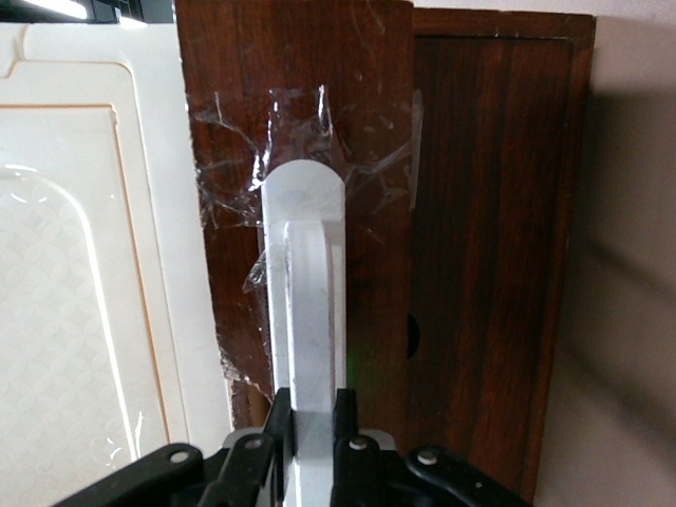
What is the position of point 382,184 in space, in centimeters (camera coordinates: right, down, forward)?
(1.6, -2.8, 15.5)

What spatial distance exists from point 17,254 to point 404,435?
23.6 cm

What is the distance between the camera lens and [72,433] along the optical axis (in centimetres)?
26.0

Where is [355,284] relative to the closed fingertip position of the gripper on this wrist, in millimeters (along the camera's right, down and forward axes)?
(18, -42, 1)

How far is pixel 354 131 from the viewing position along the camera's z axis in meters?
0.15

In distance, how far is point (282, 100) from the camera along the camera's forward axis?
0.468ft

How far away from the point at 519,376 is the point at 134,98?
0.911ft

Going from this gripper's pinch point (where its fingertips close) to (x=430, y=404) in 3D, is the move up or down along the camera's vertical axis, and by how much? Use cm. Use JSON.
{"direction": "down", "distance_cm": 3.5}

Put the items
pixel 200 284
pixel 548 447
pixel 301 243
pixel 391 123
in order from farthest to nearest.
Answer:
pixel 548 447 > pixel 200 284 > pixel 391 123 > pixel 301 243

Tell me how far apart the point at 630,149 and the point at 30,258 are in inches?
12.82

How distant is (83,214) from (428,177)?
195 millimetres

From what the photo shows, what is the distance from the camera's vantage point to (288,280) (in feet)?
0.42

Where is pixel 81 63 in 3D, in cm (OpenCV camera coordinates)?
(-14.1, -10.6, 22.1)

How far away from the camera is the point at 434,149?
0.21 m

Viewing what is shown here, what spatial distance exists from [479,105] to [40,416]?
31.7 cm

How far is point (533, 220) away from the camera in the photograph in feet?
0.74

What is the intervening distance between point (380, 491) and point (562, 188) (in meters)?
0.20

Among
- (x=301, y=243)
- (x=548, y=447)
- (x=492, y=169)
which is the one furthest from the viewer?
(x=548, y=447)

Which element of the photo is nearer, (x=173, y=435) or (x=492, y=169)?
(x=492, y=169)

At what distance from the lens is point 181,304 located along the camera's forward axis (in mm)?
250

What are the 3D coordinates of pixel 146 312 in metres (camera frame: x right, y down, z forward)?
(-0.119, 0.032, 0.250)

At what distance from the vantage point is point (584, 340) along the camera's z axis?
0.24 meters

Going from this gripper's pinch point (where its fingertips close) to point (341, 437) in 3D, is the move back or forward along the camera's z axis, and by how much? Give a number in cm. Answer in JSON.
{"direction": "back", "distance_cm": 4.2}

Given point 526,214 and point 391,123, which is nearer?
point 391,123

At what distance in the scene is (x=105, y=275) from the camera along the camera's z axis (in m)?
0.24

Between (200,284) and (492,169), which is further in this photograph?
(200,284)

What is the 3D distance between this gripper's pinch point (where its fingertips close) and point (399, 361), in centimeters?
4.0
